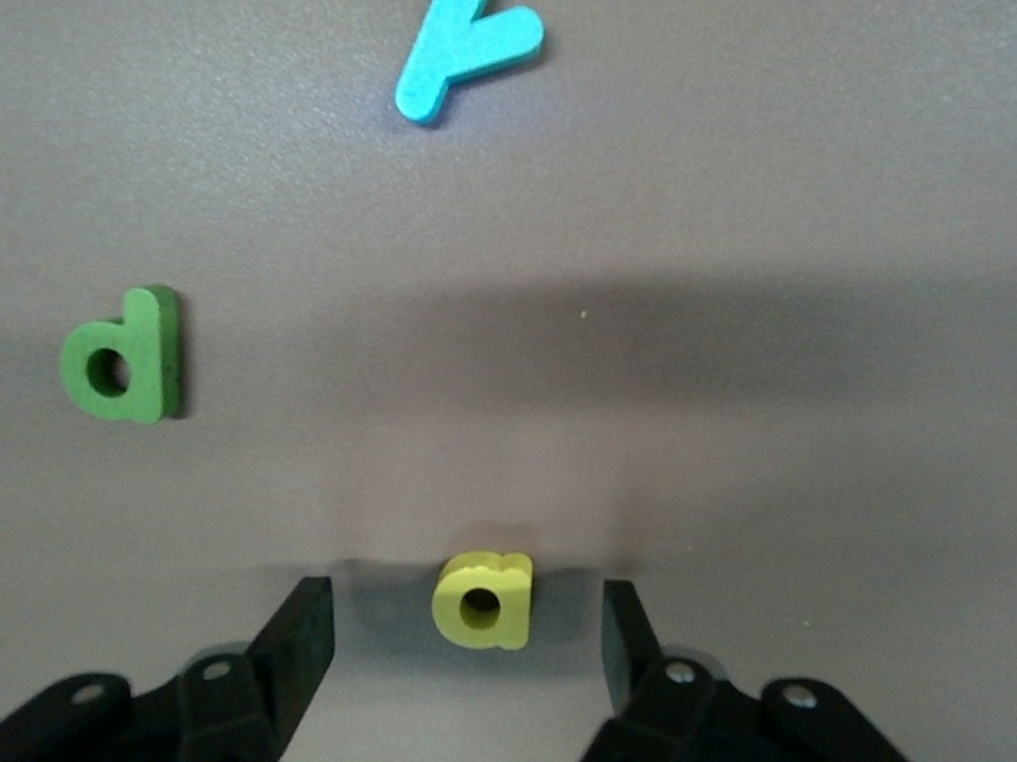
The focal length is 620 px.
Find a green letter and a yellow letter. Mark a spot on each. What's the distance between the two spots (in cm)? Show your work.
Green letter: at (121, 353), depth ≈ 14.1 cm
Yellow letter: at (483, 600), depth ≈ 16.2 cm
Gap in the image plane ≈ 10.5 cm
Depth gap = 16.2 - 14.1 = 2.1 cm
Distance = sqrt(gap in the image plane^2 + depth gap^2) = sqrt(10.5^2 + 2.1^2) = 10.7 cm
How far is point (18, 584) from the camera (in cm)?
16.6
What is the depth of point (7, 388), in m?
0.152
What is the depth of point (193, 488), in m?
0.157
